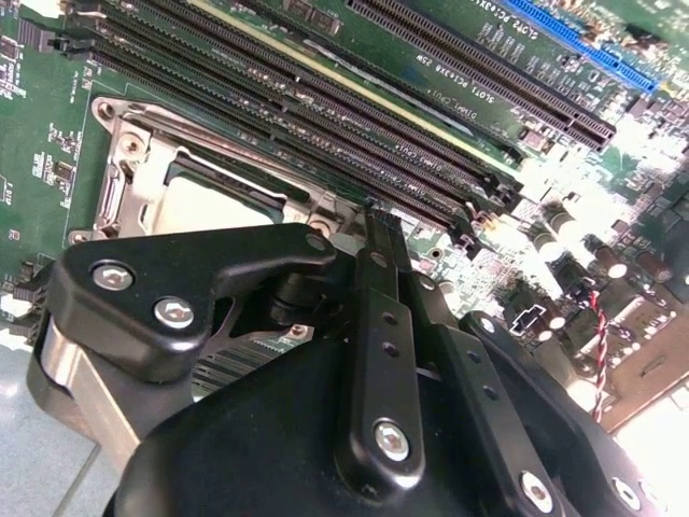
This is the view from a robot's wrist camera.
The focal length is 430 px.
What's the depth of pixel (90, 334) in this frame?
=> 6.9 centimeters
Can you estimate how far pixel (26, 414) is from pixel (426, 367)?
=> 17.0 centimeters
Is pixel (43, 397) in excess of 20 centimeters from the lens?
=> no
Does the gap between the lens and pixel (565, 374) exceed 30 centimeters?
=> no
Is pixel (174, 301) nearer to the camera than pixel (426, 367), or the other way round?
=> pixel (174, 301)
